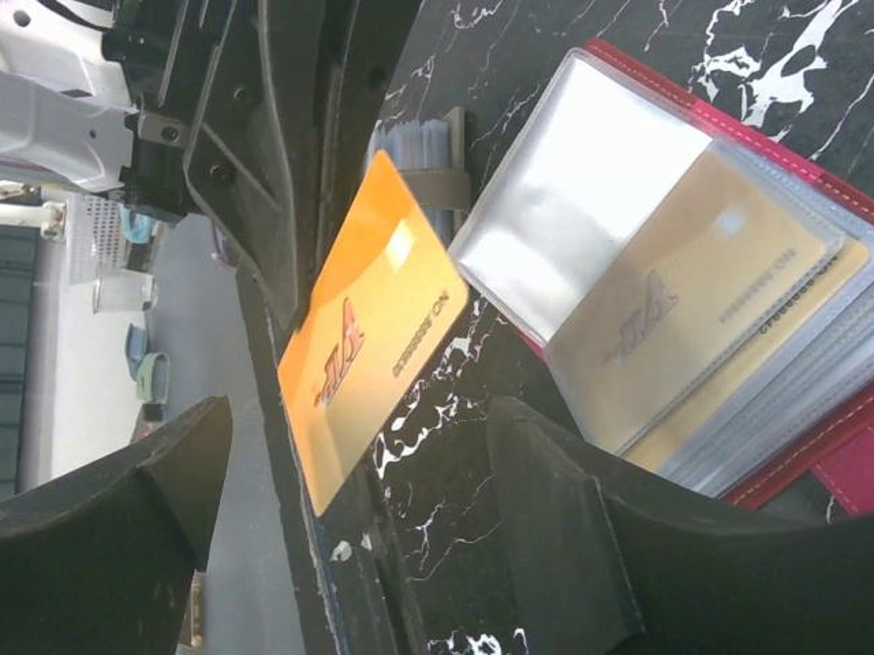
Operator: To shift a digital zoom from framing the gold card located at (721, 255) to framing the orange-gold credit card located at (388, 296), which horizontal direction must the view pan in the image, right or left?
A. right
B. left
Robot: B. left
Operator: From the camera's view, a person staring at the orange-gold credit card located at (388, 296) hears 'look at the gold card located at (721, 255)'. Which way do they turn, right or left?
A. right
B. left
Robot: A. right
